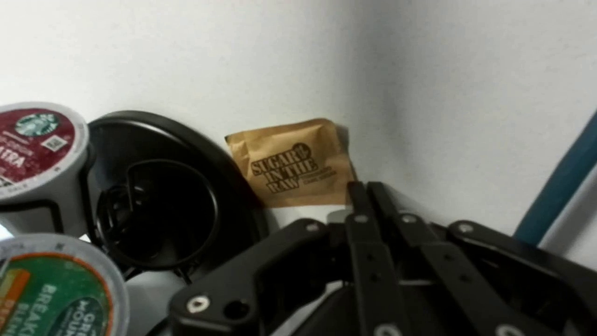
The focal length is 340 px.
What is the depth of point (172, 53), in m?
0.17
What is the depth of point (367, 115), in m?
0.15
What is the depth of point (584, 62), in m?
0.12
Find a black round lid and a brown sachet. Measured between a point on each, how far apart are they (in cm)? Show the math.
Black round lid: pixel (169, 197), depth ≈ 17.2 cm
Brown sachet: pixel (290, 161), depth ≈ 17.4 cm
Difference in the image plane ≈ 6.3 cm
Depth difference = 17.4 - 17.2 = 0.2 cm
Total distance = √(difference in the image plane² + depth difference²) = √(6.3² + 0.2²) = 6.3 cm
